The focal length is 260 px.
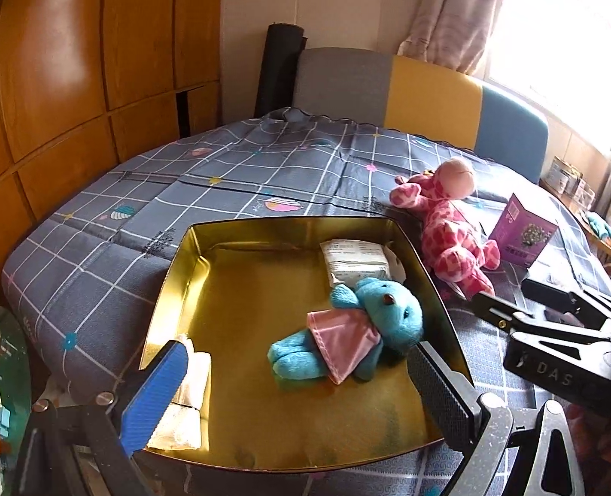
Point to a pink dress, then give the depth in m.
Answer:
(351,330), 0.225 m

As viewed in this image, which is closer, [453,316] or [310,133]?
[453,316]

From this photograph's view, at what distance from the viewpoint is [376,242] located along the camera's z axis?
35.4 centimetres

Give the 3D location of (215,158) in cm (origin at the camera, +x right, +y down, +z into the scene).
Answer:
(-22.6, -22.9, 61.9)

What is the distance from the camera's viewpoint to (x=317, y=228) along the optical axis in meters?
0.350

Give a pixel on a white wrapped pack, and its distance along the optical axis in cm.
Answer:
(357, 259), 31.2 cm

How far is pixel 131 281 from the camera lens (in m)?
0.304

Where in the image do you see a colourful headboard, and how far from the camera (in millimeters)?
[428, 93], 813 millimeters

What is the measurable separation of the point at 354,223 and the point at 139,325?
30.1 cm

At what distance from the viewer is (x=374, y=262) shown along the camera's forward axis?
1.012ft

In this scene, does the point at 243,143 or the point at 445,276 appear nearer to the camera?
the point at 445,276

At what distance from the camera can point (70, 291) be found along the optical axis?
272 millimetres

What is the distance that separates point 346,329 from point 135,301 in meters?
0.257

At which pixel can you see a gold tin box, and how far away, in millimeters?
(196,248), 337 millimeters

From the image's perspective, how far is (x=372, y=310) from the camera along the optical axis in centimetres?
22.3

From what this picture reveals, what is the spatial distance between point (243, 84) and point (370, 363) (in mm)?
1450

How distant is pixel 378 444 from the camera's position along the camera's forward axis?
17.8cm

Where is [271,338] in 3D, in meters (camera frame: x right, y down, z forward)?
(-0.035, 0.094, 0.261)

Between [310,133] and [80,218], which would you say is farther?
[310,133]

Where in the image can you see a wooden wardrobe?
(63,72)

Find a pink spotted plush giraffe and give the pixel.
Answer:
[449,231]

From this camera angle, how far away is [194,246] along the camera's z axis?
329 millimetres

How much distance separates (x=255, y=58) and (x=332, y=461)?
1523mm
